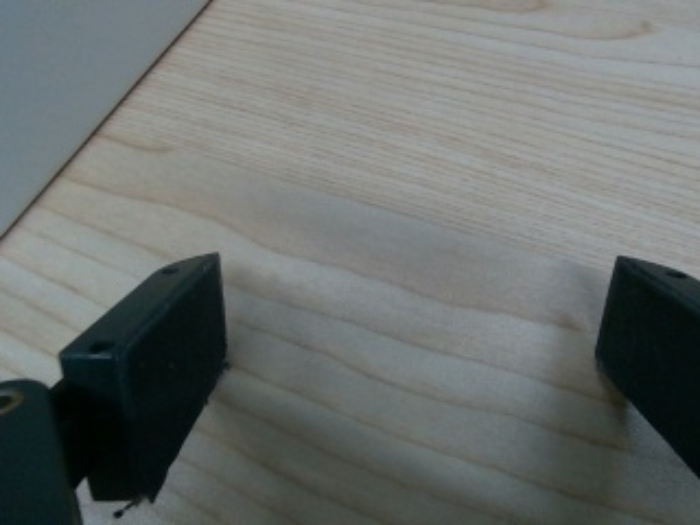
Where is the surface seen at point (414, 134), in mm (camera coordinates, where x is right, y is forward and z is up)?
(22, 158, 43)

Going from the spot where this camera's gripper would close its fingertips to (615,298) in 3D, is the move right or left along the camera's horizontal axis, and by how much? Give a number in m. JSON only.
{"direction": "right", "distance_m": 0.041}

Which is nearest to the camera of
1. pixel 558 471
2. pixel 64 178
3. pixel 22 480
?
pixel 22 480

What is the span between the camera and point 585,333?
126 millimetres

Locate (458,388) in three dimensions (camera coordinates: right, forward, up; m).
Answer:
(0.029, 0.125, -0.033)

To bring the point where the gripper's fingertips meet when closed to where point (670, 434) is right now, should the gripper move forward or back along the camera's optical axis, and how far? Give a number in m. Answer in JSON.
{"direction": "back", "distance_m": 0.031}

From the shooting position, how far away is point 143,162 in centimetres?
17.0

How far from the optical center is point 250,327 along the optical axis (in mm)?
140

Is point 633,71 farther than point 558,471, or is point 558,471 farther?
point 633,71

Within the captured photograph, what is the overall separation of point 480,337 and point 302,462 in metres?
0.057

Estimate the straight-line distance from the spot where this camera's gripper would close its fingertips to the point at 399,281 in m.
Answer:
0.026

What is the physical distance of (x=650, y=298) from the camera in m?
0.085

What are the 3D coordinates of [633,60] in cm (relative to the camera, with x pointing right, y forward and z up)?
(9.8, 16.0, 7.0)

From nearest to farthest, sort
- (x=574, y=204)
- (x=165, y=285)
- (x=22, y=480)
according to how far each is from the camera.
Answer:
(x=22, y=480), (x=165, y=285), (x=574, y=204)

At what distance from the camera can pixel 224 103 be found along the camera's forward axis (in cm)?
17.5

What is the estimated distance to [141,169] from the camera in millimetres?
169

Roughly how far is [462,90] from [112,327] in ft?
0.445

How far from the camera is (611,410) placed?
0.118 meters

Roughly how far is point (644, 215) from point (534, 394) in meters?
0.063

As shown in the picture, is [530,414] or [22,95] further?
[22,95]

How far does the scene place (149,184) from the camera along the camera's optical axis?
165 mm

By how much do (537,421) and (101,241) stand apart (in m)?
0.144

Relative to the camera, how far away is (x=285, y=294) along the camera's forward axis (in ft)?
0.465

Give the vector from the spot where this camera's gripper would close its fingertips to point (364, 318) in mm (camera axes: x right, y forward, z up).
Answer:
(-8, 23, -9)

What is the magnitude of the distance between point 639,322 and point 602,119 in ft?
0.297

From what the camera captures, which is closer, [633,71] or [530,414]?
[530,414]
